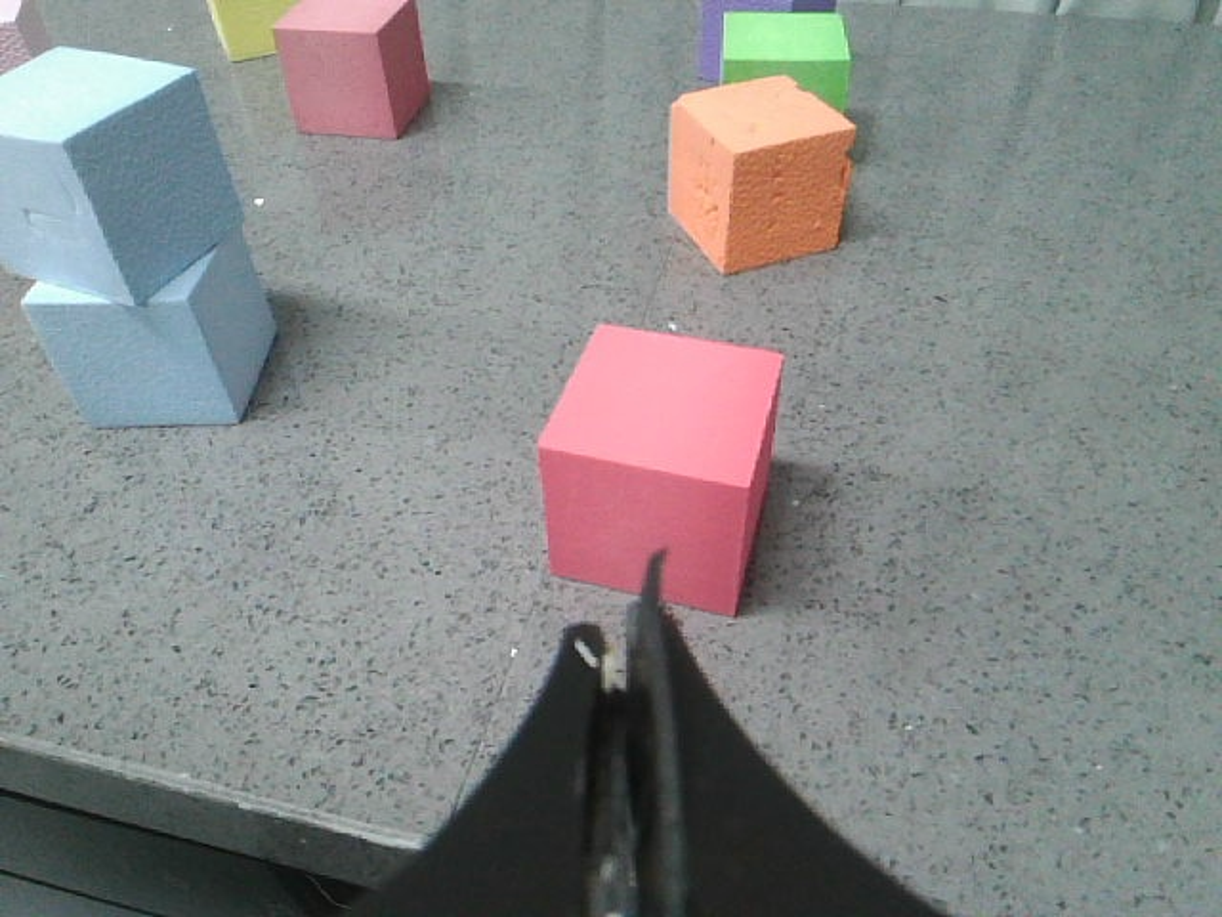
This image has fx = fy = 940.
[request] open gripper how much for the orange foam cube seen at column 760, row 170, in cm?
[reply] ~8.3 centimetres.
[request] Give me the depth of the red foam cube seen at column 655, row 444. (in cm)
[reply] ~26.6 centimetres.
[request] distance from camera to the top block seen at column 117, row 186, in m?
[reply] ~0.304 metres.
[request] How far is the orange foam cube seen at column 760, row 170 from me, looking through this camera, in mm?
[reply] ~399 millimetres.
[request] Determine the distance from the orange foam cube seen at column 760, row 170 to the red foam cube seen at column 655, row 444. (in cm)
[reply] ~18.3 centimetres.
